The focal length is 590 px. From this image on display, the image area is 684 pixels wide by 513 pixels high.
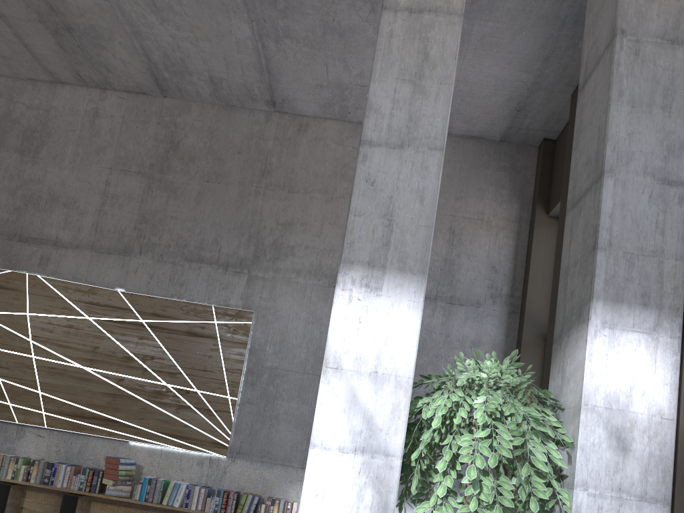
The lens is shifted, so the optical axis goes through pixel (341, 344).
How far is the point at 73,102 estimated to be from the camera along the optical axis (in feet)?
21.7

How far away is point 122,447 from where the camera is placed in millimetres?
5956

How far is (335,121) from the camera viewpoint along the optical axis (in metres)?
6.50

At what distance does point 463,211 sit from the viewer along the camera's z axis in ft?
20.6

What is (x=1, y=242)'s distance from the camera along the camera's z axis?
636 centimetres

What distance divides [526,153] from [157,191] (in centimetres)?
405

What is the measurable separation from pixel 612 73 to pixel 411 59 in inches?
37.9

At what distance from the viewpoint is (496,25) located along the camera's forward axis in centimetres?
473

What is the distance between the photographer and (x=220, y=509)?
5.58 metres

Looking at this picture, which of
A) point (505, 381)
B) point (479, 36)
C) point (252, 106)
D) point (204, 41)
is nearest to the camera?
point (505, 381)

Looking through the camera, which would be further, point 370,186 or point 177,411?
point 177,411

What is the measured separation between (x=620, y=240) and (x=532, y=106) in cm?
361

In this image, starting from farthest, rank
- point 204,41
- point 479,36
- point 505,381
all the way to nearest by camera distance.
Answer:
point 204,41
point 479,36
point 505,381

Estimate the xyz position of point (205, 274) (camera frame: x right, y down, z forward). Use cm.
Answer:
(-146, -75, 624)

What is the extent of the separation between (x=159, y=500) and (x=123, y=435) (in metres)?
0.81

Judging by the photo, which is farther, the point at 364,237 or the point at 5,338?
the point at 5,338

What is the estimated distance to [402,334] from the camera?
2625mm

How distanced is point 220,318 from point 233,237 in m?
0.91

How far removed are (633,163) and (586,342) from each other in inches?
34.7

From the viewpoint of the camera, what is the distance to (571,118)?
5.33 meters

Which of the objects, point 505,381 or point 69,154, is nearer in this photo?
point 505,381

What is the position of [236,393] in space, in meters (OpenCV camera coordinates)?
(-1.08, 0.50, 5.99)

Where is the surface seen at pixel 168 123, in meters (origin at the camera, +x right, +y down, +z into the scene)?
(-1.94, -2.47, 6.55)
